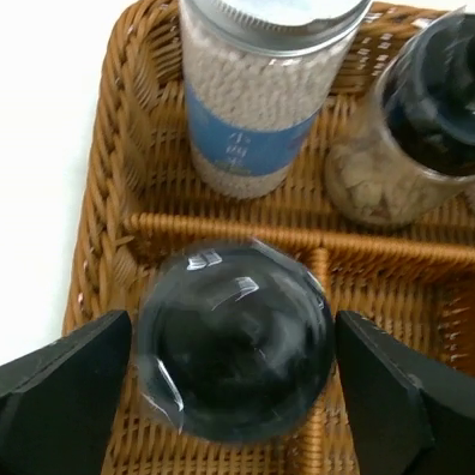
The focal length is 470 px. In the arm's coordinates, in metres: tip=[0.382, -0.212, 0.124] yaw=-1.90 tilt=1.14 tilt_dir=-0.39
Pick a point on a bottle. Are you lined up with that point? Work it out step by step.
Bottle: at (461, 100)
Where the gripper would land if lowered vertically: (230, 321)
Error right in the image ≈ 0.079 m
Error up in the image ≈ 0.076 m
Image right, in the arm's axes = (cos(yaw), sin(yaw)) = (cos(-1.90), sin(-1.90)) = (-0.323, -0.946)
Image up, in the arm's axes = (-sin(yaw), cos(yaw)) = (0.946, -0.323)
Move = error right · image right + error up · image up = 0.079 · (-0.323, -0.946) + 0.076 · (0.946, -0.323) = (0.046, -0.099) m
Goal = tip + move = (0.382, -0.212) + (0.046, -0.099) = (0.428, -0.311) m
Distance to move = √(0.046² + (-0.099)²) = 0.109 m
Lined up (within 0.02 m)? 0.109 ≥ 0.02, so no
